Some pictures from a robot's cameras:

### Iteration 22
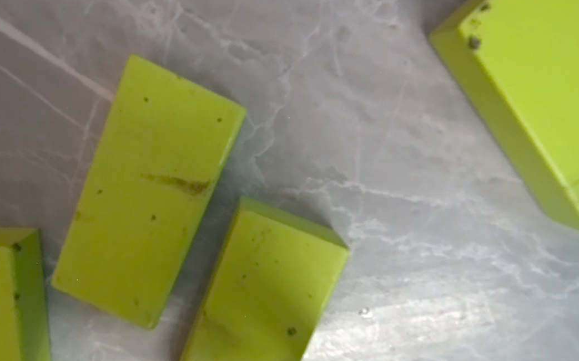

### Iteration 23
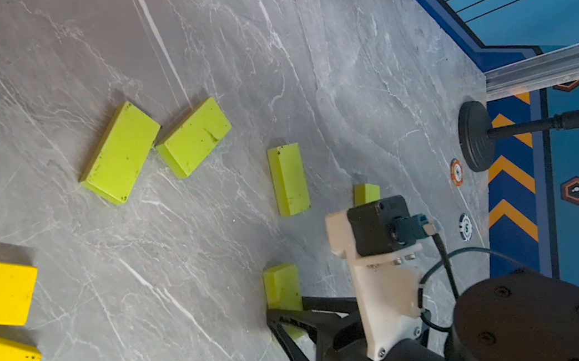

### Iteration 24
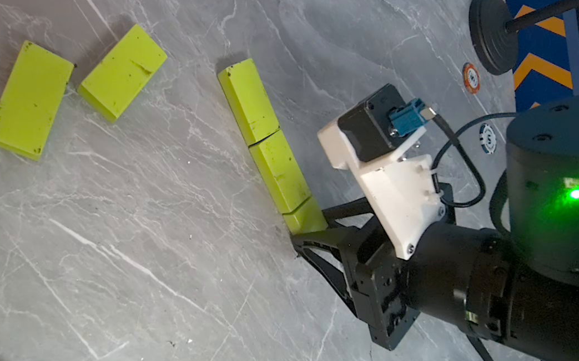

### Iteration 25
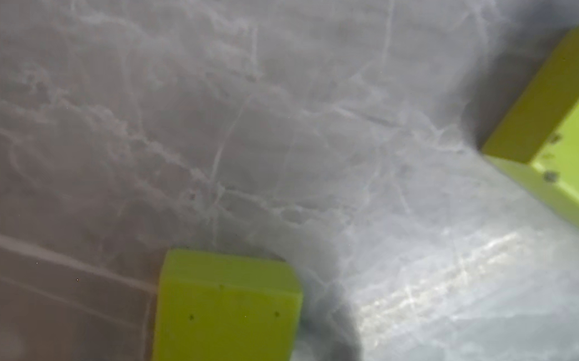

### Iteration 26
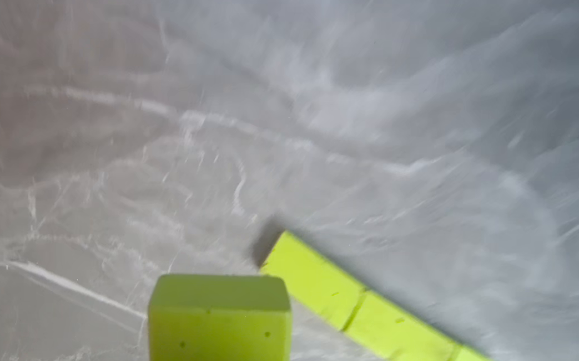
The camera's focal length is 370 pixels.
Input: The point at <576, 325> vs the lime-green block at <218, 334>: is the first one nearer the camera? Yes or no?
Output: No.
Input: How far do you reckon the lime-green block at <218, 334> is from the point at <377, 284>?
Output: 7.5 inches.
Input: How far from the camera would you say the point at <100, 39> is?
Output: 9.7 inches.
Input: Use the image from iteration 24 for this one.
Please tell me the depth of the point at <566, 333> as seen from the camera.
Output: 8.2 inches.
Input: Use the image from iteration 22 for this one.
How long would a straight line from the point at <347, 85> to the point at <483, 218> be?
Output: 2.0 inches.
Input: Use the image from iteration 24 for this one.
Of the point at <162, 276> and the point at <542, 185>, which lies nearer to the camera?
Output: The point at <542, 185>.
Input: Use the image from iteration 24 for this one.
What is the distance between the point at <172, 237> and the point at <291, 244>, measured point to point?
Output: 4.4 inches.
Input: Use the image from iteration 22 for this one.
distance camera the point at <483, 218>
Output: 4.5 inches.
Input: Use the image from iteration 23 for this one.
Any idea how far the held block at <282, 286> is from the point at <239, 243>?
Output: 2.1 inches.
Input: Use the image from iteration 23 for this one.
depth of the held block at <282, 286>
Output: 12.7 inches.
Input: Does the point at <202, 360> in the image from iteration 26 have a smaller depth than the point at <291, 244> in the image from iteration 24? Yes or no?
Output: Yes.
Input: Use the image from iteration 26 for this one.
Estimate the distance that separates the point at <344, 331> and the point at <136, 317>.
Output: 5.3 inches.
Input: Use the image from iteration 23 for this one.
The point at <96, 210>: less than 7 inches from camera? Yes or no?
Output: No.
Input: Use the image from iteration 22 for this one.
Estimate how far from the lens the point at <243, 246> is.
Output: 3.6 inches.
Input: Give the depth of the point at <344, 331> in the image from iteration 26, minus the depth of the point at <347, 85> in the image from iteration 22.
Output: 5.3 inches.
